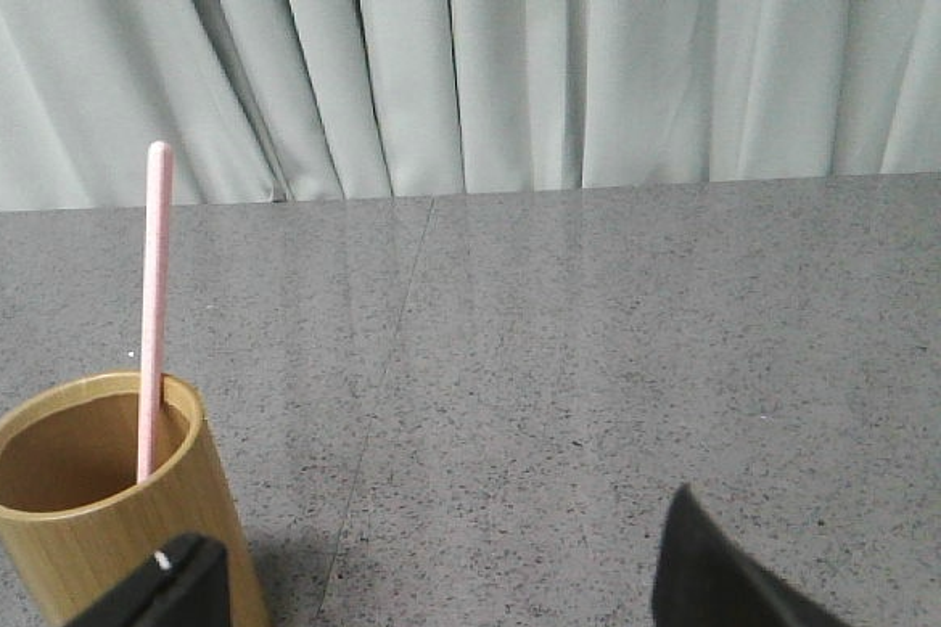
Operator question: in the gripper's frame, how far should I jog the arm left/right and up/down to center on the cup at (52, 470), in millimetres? left: 151 mm / down: 78 mm
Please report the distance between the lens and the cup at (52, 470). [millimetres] 316 mm
